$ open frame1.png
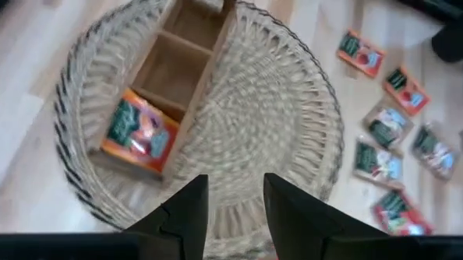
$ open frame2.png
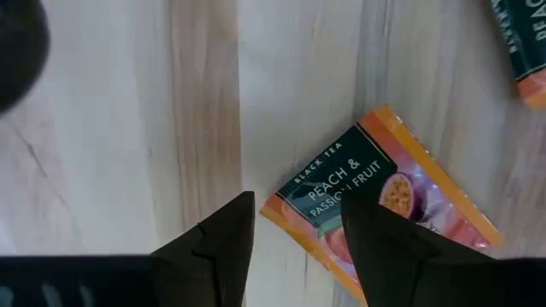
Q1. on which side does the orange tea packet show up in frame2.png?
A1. Right.

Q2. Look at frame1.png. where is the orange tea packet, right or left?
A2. Left.

